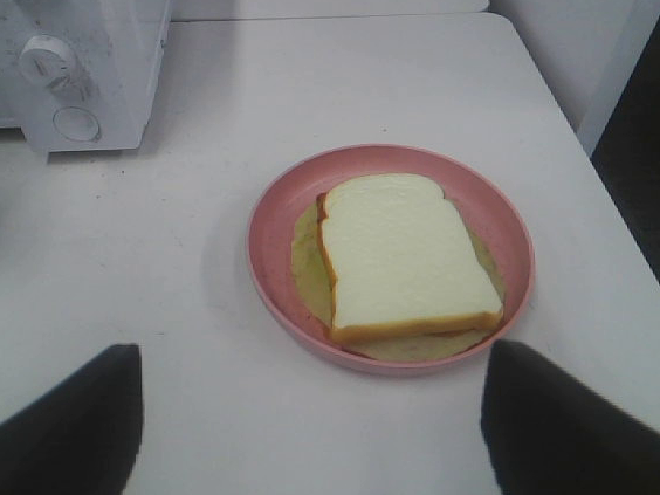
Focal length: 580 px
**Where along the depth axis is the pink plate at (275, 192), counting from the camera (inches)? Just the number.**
18.0

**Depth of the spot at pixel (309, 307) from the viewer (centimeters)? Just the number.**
40.5

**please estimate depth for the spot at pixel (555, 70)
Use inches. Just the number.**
24.6

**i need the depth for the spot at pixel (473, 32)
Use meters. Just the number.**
0.670

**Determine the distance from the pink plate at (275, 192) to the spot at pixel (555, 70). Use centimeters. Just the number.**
35.6

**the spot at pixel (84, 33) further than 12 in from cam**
Yes

